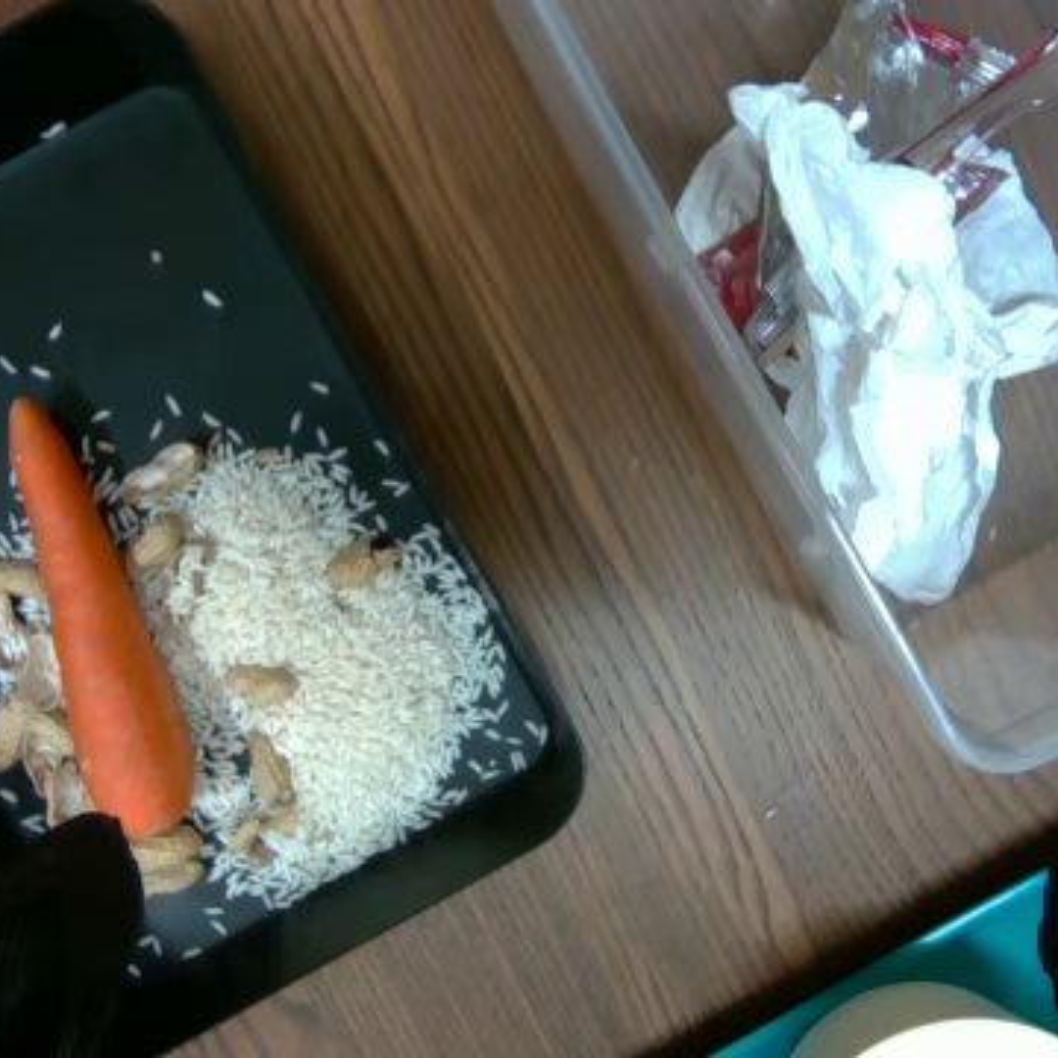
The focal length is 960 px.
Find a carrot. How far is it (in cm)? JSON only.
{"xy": [116, 689], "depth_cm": 27.9}
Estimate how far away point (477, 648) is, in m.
0.310
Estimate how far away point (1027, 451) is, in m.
0.321
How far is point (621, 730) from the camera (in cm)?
31.9
